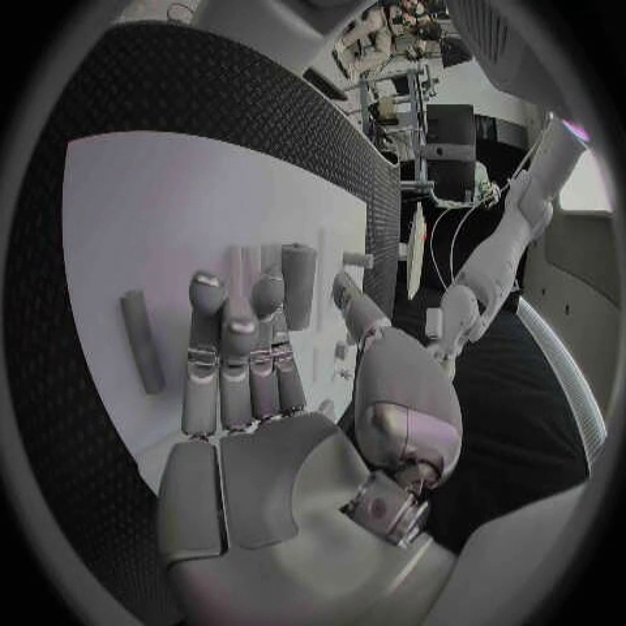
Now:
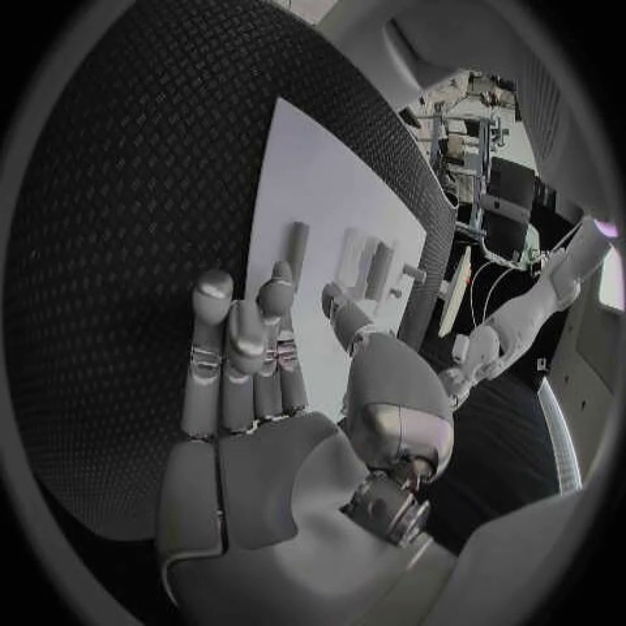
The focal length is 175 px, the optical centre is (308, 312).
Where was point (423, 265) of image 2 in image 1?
[371, 242]
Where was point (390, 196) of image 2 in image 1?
[298, 174]
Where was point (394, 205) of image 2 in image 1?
[308, 184]
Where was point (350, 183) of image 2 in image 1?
[216, 183]
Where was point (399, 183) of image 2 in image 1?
[312, 153]
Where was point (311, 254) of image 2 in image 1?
[178, 319]
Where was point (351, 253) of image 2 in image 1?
[246, 283]
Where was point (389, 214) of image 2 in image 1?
[302, 200]
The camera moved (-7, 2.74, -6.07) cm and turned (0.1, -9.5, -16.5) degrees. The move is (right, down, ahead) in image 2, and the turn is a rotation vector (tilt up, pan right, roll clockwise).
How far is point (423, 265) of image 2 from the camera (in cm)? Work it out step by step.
Match in image 1: (371, 242)
Lens distortion: too large to triangulate
Depth by eye: about 38.9 cm
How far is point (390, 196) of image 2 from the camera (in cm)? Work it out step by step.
Match in image 1: (298, 174)
Lens distortion: too large to triangulate
Depth by eye: about 21.5 cm
